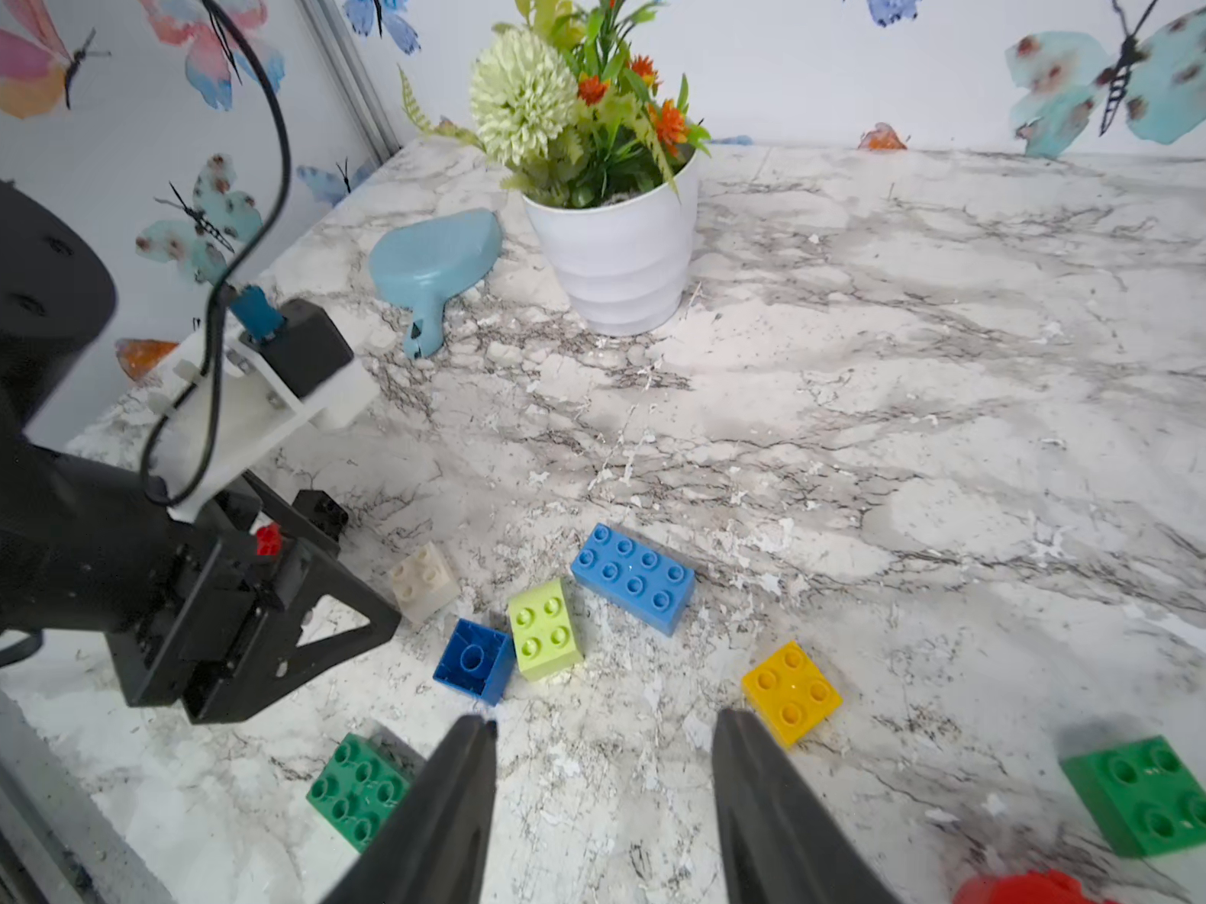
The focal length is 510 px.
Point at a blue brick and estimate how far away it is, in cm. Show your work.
Location: (640, 580)
Edge pixels: (581, 549), (686, 605)
Span in the image = √((686 − 581)² + (605 − 549)²) = 119 px
True span ≈ 6.4 cm
Depth = focal length × true span ÷ span in the image = 510 × 6.4 ÷ 119 = 27.4 cm
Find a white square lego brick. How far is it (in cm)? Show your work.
Location: (421, 580)
Edge pixels: (405, 560), (440, 608)
Span in the image = √((440 − 405)² + (608 − 560)²) = 59 px
True span ≈ 3.7 cm
Depth = focal length × true span ÷ span in the image = 510 × 3.7 ÷ 59 = 32.0 cm
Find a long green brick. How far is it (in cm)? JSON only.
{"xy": [360, 786], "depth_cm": 25.2}
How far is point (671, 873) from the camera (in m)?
0.224
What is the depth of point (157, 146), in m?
0.558
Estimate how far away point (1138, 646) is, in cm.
23.6
